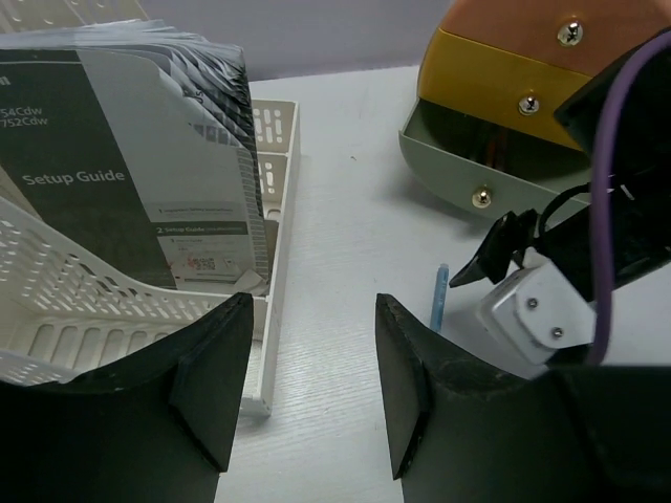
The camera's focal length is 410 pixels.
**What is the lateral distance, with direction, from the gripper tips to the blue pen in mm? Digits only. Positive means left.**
-134

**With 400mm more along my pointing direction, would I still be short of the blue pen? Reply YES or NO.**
NO.

